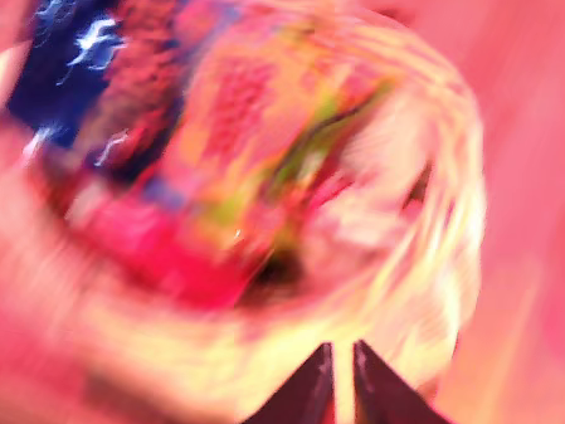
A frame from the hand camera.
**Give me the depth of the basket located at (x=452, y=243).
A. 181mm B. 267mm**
A

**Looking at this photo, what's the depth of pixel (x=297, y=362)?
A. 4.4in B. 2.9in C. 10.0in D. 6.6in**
D

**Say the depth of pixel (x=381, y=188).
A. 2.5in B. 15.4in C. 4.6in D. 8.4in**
D

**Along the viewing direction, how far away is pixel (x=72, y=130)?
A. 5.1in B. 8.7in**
B

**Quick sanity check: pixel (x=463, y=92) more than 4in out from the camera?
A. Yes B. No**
A

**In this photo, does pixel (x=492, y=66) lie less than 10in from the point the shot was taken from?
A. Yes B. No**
B

